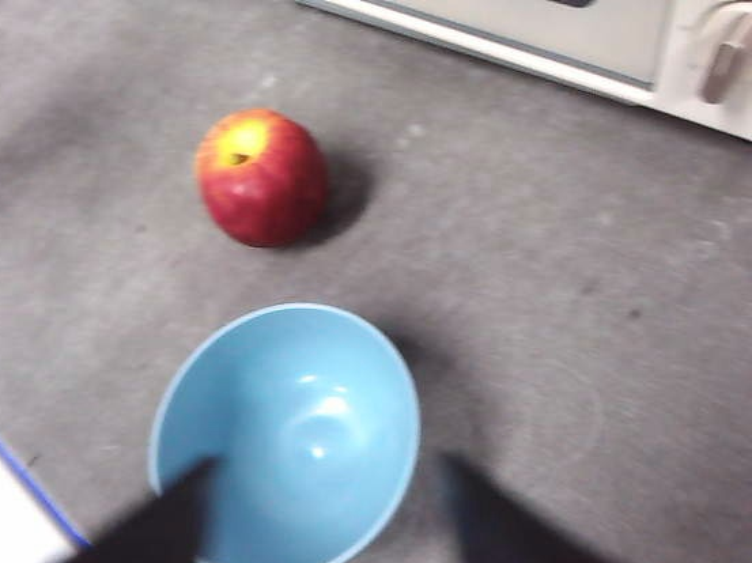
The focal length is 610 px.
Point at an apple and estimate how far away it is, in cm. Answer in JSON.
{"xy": [260, 163], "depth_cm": 32.3}
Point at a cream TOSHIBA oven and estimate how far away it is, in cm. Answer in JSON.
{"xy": [675, 57], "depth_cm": 27.1}
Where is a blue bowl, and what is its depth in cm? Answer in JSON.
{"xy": [299, 395], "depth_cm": 31.3}
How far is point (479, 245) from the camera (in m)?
0.331
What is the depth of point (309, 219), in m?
0.348
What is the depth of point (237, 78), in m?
0.443
